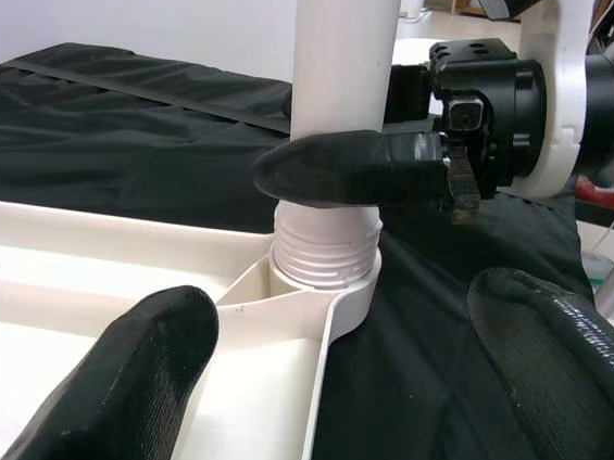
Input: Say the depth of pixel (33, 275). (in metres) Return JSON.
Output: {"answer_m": 0.240}
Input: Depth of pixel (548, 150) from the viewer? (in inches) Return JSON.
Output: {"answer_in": 6.4}
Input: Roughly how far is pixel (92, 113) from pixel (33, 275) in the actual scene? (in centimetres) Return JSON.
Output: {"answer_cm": 23.7}
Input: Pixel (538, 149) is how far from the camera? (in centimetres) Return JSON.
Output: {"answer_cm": 16.5}
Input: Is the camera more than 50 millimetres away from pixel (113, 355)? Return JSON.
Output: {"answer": true}
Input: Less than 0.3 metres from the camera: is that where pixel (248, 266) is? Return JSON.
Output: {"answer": true}
